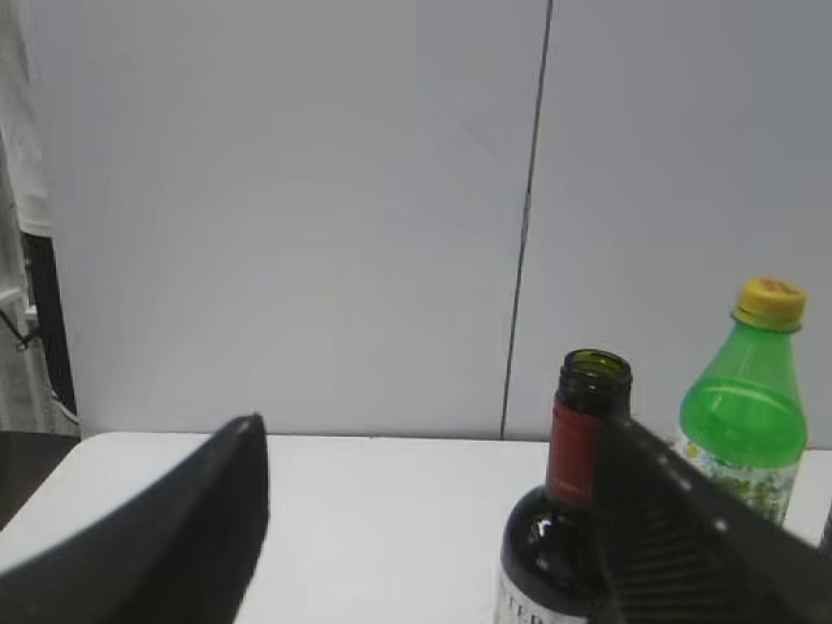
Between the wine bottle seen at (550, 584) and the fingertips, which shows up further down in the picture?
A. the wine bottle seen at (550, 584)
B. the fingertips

A

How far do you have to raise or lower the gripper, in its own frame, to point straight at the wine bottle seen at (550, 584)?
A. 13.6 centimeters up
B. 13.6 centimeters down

B

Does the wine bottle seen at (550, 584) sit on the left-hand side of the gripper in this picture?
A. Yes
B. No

B

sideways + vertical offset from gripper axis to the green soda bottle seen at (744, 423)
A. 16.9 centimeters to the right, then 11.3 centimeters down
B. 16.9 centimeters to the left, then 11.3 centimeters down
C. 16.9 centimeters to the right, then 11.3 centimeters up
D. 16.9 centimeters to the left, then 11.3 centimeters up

A

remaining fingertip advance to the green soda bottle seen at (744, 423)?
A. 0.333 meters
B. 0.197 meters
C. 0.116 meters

B

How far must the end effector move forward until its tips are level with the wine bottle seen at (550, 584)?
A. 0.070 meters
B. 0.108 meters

B

